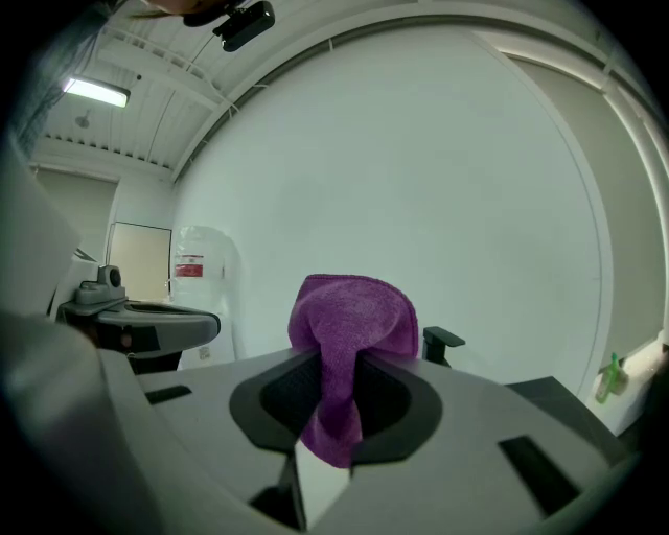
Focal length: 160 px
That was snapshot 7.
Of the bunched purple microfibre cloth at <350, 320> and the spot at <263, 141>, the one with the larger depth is the spot at <263, 141>.
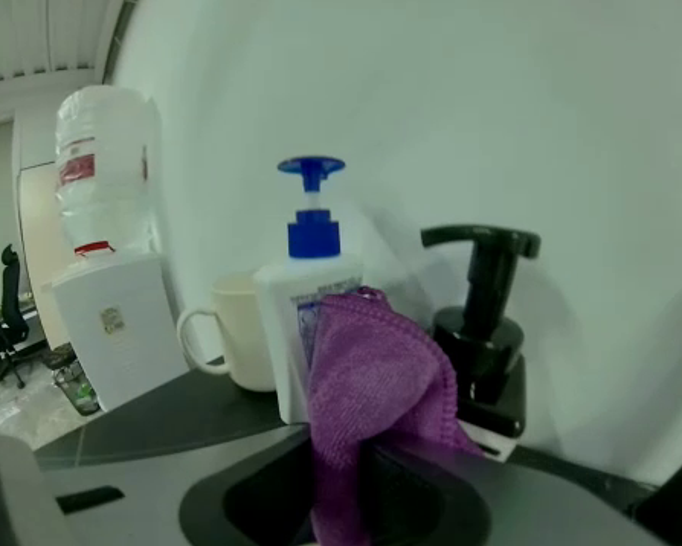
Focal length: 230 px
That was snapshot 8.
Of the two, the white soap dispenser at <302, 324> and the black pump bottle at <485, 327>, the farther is the white soap dispenser.
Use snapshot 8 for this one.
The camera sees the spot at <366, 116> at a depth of 15.0 centimetres.
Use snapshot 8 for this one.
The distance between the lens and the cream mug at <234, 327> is 15.2 centimetres.
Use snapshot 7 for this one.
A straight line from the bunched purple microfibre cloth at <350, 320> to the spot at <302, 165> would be 65.5 centimetres long.
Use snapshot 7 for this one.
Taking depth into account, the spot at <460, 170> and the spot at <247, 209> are 87.2 centimetres apart.
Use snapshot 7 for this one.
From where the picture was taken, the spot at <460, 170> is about 32.8 centimetres away.
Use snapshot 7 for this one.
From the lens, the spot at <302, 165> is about 56.0 centimetres away.
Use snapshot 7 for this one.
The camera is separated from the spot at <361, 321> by 9.2 centimetres.
